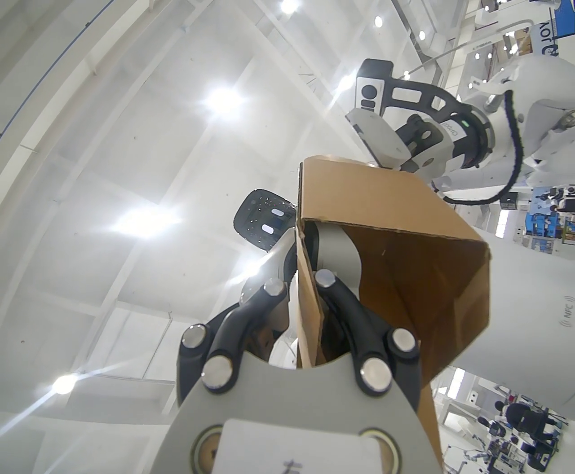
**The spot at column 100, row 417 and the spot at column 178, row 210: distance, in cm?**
466 centimeters.

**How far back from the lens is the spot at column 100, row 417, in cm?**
393 centimeters.

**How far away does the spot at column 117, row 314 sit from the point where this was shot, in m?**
3.99 meters.

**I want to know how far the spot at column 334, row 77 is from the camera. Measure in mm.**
4001 millimeters.

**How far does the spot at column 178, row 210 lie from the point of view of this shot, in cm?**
393 centimeters.

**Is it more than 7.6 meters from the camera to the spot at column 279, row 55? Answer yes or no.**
No.

